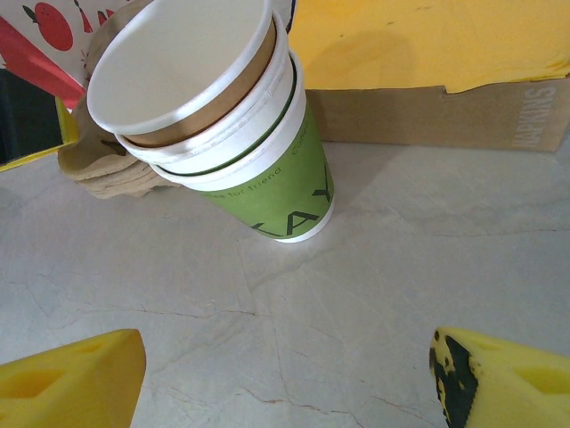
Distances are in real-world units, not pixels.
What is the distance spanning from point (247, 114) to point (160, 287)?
0.192 meters

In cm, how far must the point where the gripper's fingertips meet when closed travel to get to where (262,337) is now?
14.0

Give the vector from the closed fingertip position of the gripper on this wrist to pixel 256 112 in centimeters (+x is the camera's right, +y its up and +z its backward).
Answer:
(-1.1, 7.4, -4.1)

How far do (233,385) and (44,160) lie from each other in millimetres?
388

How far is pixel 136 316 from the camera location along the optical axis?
0.273 m

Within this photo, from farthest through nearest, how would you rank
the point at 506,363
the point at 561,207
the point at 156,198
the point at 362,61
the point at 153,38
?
the point at 156,198, the point at 362,61, the point at 561,207, the point at 153,38, the point at 506,363

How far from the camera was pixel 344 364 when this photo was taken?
19.9cm

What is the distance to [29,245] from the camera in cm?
37.2

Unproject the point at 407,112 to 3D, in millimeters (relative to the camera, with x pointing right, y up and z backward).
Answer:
(77, 62, -211)

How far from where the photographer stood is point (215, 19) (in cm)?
14.5

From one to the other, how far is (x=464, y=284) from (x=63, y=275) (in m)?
0.338

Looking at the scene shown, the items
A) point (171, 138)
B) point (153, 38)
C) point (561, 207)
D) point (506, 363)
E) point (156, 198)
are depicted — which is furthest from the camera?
point (156, 198)

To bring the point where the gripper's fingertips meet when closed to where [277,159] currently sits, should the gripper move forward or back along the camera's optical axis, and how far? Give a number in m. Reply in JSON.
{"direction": "forward", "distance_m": 0.065}

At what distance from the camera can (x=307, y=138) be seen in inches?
6.80

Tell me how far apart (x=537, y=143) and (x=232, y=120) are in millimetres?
179

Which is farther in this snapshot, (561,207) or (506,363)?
(561,207)

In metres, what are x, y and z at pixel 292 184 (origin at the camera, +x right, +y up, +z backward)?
(0.006, 0.016, -0.181)

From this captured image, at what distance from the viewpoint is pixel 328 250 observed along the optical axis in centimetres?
23.3

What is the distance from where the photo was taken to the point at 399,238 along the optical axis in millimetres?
217

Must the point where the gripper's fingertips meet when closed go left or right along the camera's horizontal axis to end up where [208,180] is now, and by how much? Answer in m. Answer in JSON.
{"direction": "left", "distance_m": 0.033}

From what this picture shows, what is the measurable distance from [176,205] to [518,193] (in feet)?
0.831

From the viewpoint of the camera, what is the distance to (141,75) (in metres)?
0.154

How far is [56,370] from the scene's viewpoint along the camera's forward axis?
70 millimetres

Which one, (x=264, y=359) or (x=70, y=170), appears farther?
(x=70, y=170)

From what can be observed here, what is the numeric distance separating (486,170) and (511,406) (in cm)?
18.5

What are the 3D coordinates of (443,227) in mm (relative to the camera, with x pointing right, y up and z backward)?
(97, -8, -209)

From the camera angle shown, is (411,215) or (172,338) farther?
(172,338)
